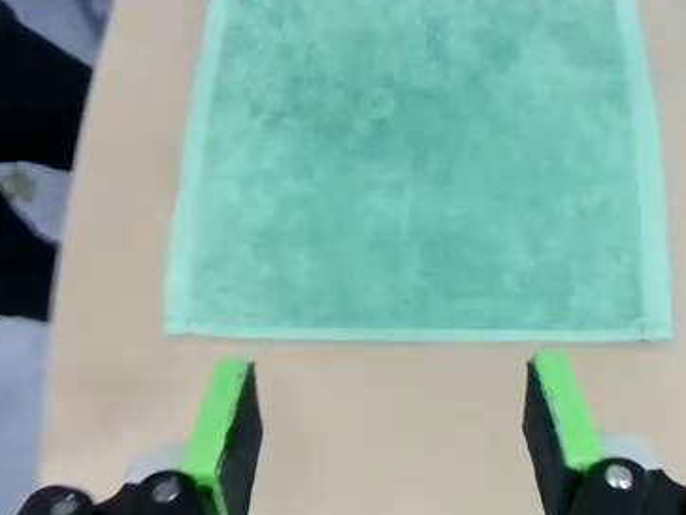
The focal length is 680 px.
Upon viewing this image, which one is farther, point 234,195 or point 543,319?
point 234,195

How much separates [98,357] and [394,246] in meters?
0.225

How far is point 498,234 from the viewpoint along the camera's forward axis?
43.8 cm

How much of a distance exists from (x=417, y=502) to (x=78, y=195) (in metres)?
0.334

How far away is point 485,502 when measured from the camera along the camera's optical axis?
1.314 ft

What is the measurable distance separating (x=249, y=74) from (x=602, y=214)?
0.275m

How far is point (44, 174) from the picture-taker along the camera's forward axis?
1569 millimetres

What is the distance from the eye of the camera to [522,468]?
0.401 metres

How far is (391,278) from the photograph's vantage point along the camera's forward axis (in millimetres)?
444

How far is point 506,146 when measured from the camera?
0.452 metres

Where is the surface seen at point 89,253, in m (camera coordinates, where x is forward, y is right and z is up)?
(0.489, -0.189, 0.001)

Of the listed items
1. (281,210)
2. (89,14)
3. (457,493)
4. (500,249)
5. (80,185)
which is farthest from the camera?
(89,14)

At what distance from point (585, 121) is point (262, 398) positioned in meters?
0.288

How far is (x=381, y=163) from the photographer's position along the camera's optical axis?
1.523 ft

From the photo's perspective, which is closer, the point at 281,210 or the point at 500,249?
the point at 500,249

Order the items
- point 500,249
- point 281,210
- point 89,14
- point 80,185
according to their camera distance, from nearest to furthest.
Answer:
point 500,249 < point 281,210 < point 80,185 < point 89,14

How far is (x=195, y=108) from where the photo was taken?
1.645 ft

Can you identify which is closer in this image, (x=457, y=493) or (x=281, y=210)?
(x=457, y=493)

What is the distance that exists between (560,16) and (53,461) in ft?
1.632

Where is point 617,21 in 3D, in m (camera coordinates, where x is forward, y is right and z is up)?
(0.462, 0.204, 0.175)

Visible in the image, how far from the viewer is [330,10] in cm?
50.3

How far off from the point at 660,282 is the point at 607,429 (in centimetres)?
10.1

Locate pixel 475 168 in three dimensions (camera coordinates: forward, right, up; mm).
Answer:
(452, 89, 59)
